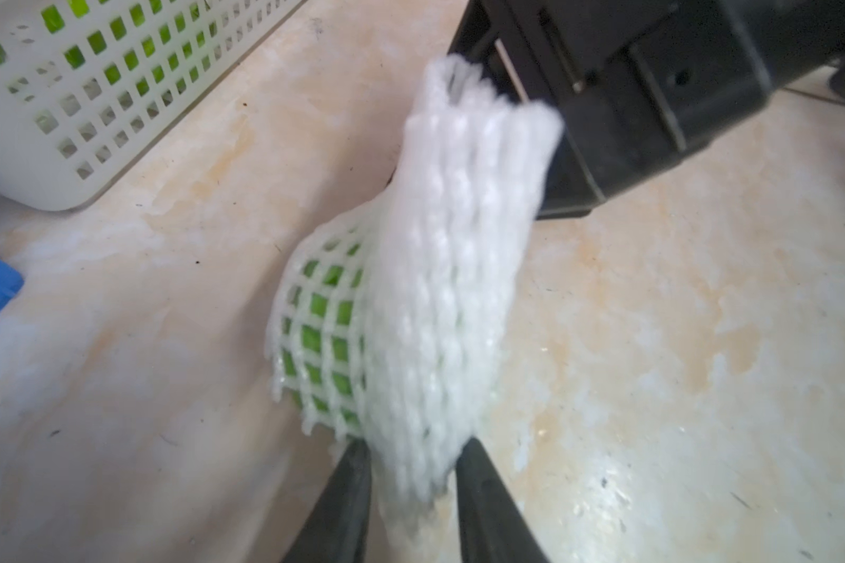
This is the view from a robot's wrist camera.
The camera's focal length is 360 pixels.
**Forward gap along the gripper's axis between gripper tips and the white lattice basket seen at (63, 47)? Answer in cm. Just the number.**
8.3

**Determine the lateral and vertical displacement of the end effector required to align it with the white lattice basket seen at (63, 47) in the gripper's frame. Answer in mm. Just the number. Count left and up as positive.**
(125, 94)

